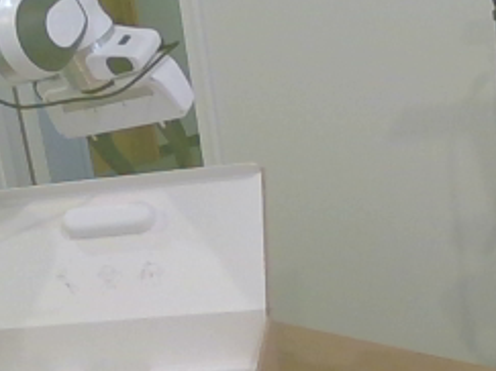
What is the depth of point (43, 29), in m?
0.82
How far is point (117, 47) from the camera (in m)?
0.94
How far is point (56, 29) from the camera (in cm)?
83.9
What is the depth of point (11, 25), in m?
0.82
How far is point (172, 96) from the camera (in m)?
0.95
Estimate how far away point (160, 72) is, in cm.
94.0
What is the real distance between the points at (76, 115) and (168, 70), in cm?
15.1
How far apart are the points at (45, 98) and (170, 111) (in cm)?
16.9
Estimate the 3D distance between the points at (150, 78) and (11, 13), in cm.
17.8
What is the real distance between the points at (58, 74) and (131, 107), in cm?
14.4
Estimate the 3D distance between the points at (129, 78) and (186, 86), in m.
0.07
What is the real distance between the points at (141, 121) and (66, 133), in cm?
11.8
